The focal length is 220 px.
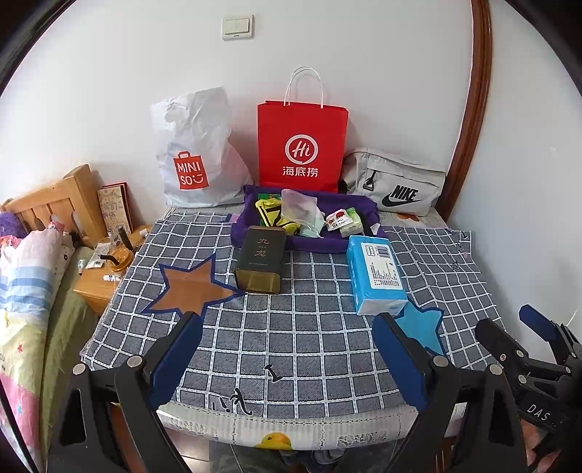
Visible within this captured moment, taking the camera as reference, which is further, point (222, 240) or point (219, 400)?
point (222, 240)

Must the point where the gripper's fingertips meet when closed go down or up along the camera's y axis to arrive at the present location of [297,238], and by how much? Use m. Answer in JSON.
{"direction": "up", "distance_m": 0.065}

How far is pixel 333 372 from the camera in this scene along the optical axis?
306 mm

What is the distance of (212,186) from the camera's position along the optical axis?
523 mm

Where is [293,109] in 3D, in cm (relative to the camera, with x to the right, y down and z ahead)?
(1.3, -34.9, 46.4)

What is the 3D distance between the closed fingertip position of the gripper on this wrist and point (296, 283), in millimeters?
296

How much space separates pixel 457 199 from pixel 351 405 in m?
0.835

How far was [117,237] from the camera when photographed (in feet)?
2.098

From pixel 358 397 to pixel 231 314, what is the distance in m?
0.248

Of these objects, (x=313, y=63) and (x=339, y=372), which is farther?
(x=313, y=63)

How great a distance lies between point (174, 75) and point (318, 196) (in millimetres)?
594

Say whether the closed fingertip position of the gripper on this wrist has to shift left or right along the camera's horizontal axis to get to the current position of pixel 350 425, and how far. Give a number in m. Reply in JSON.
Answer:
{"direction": "right", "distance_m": 0.090}

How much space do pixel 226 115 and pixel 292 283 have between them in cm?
40.2

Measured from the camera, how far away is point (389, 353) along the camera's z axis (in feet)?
0.291

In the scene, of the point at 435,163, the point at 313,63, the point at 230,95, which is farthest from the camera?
the point at 435,163

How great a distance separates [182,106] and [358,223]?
19.04 inches

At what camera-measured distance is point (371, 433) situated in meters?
0.229

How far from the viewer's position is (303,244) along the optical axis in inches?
18.70

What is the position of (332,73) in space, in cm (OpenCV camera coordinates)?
(13.0, -51.5, 48.0)

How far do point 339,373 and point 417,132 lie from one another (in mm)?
752

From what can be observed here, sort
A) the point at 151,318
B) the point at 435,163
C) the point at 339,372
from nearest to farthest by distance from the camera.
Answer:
the point at 339,372, the point at 151,318, the point at 435,163

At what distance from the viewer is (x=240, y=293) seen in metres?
0.402

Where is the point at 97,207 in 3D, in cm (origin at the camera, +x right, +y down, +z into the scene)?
(-79.7, -19.0, 67.4)

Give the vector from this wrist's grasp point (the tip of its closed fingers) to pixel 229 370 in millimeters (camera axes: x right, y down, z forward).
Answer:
(-87, 143, 167)

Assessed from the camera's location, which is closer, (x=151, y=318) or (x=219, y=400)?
(x=219, y=400)

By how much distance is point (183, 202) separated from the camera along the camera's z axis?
22.49 inches

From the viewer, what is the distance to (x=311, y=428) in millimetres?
241
